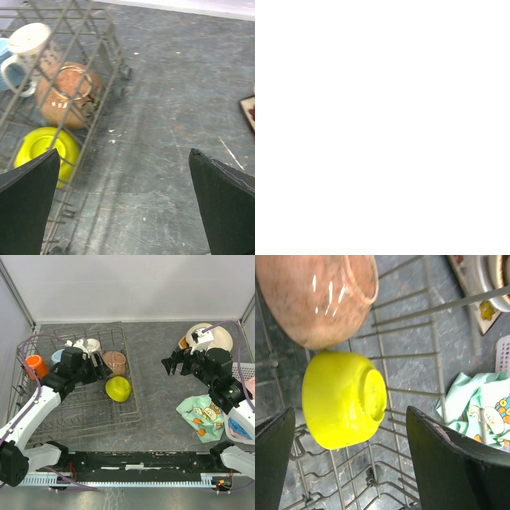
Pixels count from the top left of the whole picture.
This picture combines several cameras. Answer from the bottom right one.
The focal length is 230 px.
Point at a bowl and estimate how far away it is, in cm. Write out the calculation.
Pixel: (342, 398)
Endpoints: (344, 352), (344, 446)
Size in pixels = 446 - 352 = 94 px
Actual size ≈ 9.4 cm
Distance from the camera = focal length · actual size / size in pixels = 230 · 9.4 / 94 = 23.0 cm
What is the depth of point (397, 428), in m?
0.406
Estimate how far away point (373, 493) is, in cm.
39.4
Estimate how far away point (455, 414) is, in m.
0.456
